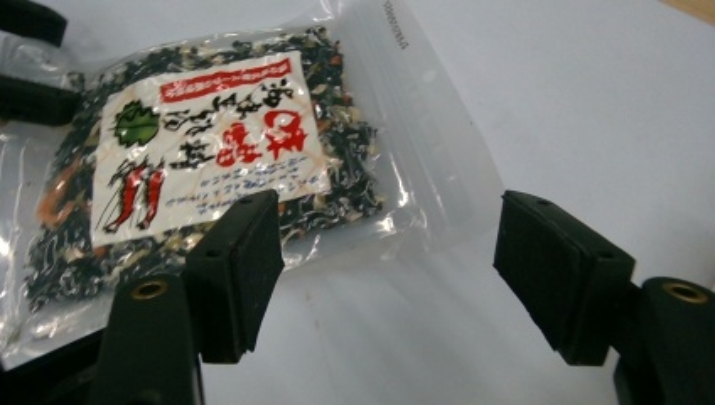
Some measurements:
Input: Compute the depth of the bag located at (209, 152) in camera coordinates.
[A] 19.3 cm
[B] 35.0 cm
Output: [A]
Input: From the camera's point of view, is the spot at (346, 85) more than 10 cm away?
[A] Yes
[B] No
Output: [A]
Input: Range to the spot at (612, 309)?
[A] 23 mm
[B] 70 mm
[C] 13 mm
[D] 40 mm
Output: [B]
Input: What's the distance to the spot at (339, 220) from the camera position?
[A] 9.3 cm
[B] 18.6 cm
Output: [B]
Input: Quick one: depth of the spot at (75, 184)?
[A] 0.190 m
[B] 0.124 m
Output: [A]
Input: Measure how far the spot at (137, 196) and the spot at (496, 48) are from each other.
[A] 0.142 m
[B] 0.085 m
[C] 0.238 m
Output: [C]
